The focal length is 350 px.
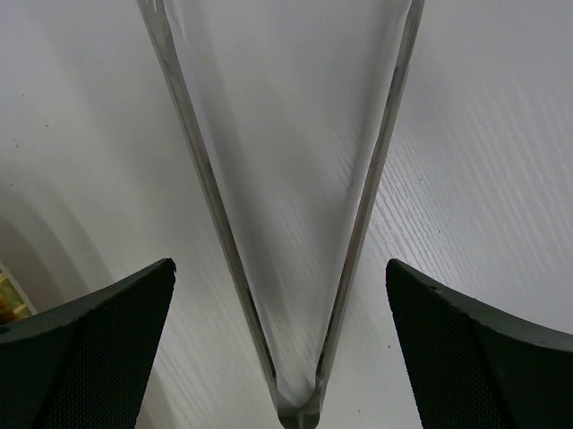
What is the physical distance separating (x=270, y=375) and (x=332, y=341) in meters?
0.040

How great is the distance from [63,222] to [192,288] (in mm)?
78

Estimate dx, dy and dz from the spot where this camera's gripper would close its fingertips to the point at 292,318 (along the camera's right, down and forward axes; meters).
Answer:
(0.007, 0.035, 0.042)

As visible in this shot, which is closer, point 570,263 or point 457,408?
point 457,408

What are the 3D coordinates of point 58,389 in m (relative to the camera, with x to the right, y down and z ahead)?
(-0.048, 0.036, 0.073)

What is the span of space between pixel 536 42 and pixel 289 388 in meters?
0.220

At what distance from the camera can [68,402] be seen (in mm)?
77

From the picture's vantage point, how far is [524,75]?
172 millimetres

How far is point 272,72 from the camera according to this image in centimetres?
17.5

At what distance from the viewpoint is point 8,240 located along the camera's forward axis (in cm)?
19.0

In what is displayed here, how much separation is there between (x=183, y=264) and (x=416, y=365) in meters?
0.125

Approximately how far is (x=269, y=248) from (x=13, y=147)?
14.6 centimetres

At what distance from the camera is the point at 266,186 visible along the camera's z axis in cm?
18.2

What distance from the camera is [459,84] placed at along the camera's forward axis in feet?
0.570

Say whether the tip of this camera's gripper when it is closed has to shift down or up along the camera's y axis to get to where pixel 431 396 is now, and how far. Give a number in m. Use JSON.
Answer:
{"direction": "down", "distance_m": 0.033}

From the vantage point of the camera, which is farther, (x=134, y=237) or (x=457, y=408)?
(x=134, y=237)

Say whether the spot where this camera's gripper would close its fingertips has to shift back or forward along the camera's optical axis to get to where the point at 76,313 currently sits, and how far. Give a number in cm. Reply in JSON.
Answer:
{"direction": "back", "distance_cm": 6.2}

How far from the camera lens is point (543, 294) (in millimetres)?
185

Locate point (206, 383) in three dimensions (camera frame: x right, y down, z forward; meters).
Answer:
(-0.045, 0.094, 0.197)

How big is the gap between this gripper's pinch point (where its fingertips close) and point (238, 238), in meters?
0.044

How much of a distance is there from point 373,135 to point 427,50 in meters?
0.049

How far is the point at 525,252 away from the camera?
0.183m

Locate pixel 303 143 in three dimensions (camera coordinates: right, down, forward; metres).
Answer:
(0.009, -0.038, 0.179)

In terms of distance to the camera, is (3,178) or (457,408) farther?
(3,178)

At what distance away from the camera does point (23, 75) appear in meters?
0.179
